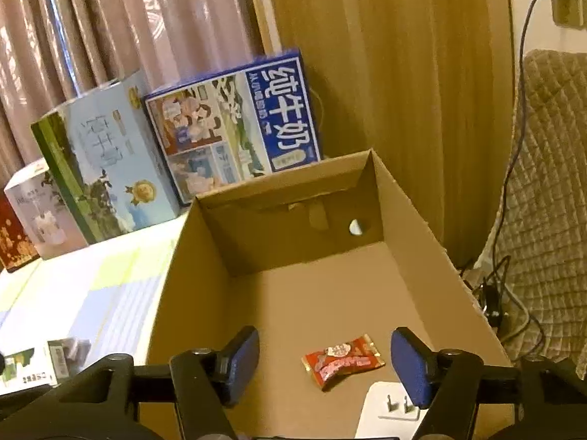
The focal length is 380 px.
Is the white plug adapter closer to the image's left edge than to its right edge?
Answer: no
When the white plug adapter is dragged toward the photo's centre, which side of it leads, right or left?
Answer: left
